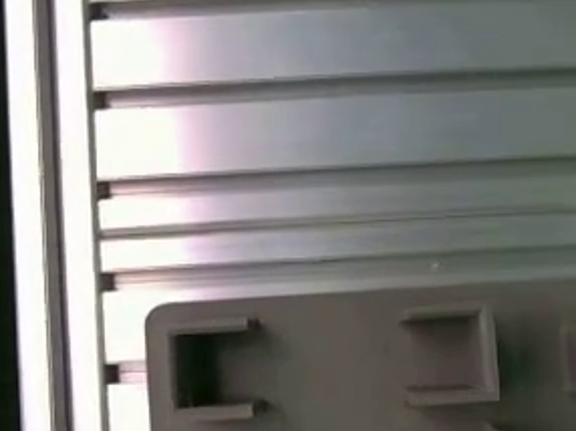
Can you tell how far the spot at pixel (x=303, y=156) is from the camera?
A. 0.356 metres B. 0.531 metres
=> A
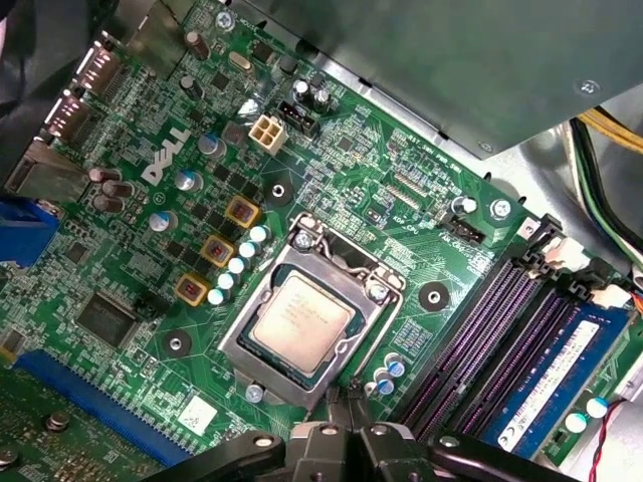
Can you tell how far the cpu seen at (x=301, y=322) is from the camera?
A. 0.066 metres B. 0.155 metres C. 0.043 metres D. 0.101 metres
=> B
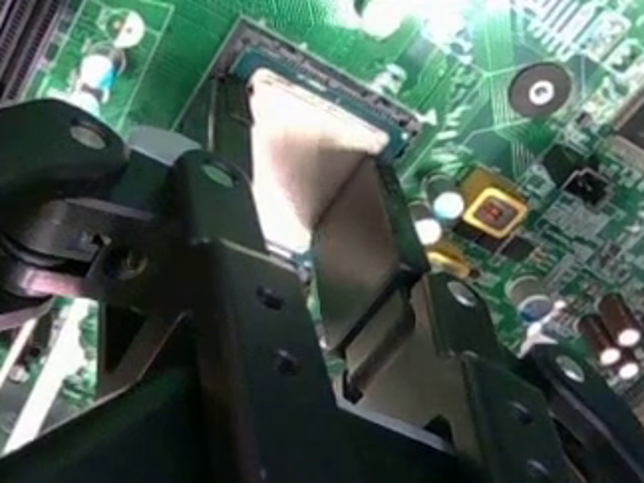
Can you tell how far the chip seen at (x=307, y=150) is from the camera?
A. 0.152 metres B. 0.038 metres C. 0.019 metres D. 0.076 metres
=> A
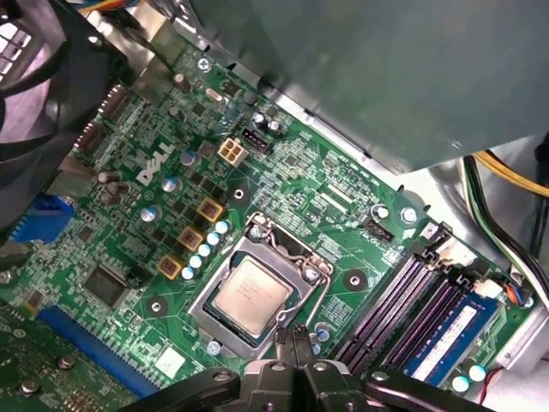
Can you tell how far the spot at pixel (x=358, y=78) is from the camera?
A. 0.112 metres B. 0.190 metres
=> A
